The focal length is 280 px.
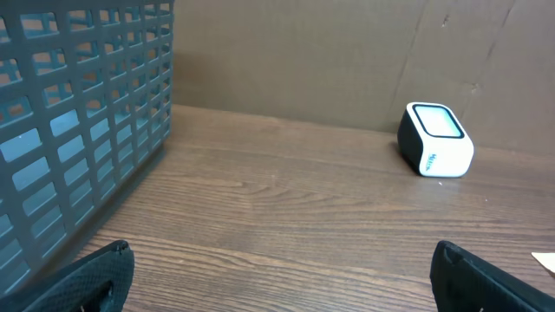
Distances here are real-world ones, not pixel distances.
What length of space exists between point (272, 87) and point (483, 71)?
0.412 metres

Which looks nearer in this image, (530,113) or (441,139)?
(441,139)

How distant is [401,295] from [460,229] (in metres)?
0.155

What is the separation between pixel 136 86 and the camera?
1.020 feet

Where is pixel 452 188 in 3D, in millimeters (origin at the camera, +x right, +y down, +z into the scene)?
(275, 48, 447)

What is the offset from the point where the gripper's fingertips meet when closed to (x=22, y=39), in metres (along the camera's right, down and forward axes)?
(-0.151, -0.104, 0.070)

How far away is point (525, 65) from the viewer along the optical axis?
1.701ft

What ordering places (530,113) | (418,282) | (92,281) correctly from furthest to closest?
(530,113)
(418,282)
(92,281)

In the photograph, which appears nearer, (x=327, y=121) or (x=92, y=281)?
(x=92, y=281)

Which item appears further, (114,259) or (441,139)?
(441,139)

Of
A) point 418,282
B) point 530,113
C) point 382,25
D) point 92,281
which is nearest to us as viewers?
point 92,281

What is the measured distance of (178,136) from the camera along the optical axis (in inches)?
19.75

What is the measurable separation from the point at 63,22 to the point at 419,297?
37.3 centimetres

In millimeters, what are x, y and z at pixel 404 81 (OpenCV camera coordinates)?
(248, -154, 561)

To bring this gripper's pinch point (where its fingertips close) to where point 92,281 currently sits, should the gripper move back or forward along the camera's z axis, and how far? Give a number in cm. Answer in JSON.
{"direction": "back", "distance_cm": 2.4}

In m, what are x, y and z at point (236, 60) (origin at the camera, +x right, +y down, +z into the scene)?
(-0.092, -0.205, 0.589)

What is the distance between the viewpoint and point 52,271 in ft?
0.794

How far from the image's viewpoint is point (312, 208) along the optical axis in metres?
0.373

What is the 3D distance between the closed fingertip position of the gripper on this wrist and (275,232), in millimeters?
238

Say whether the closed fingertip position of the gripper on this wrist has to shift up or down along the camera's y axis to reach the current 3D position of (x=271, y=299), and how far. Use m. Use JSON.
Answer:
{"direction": "down", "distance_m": 0.095}

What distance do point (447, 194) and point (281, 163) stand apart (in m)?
0.262

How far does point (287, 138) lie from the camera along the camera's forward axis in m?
0.540

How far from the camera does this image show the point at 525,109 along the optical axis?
0.556 metres

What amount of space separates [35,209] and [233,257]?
170mm

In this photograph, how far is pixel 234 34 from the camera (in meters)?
0.564

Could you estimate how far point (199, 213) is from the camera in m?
0.341

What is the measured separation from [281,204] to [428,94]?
40.4 cm
